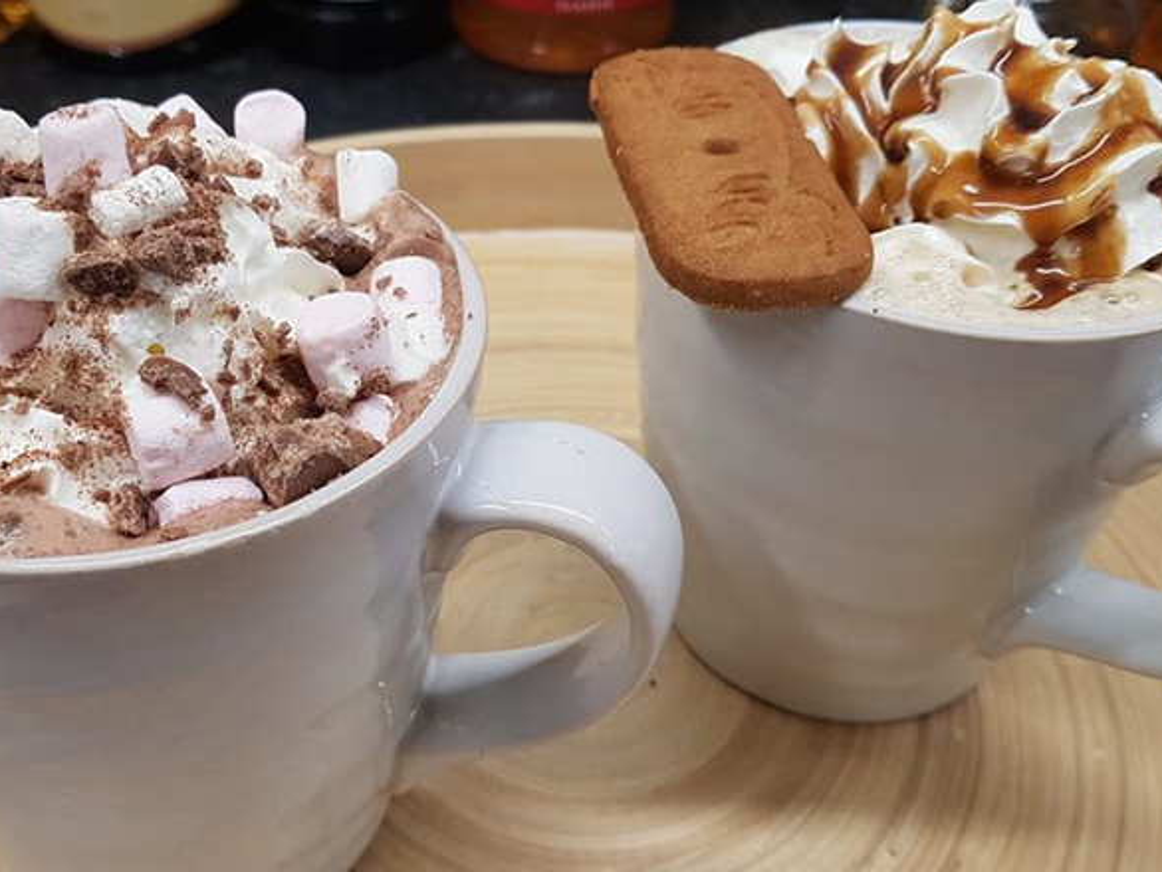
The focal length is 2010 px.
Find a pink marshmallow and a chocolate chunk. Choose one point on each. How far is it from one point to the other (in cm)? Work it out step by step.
Pink marshmallow: at (205, 496), depth ~ 22.7 cm
Chocolate chunk: at (308, 456), depth ~ 22.7 cm
Gap in the image plane ~ 1.3 cm
Depth gap = 22.7 - 22.7 = 0.0 cm
Distance = sqrt(gap in the image plane**2 + depth gap**2) = sqrt(1.3**2 + 0.0**2) = 1.3 cm
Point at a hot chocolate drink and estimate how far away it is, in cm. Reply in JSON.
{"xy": [90, 329], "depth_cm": 23.7}
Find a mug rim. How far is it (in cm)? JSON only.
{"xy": [94, 559], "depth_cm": 21.8}
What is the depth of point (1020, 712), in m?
0.318
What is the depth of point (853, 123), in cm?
30.2
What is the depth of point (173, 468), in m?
0.229
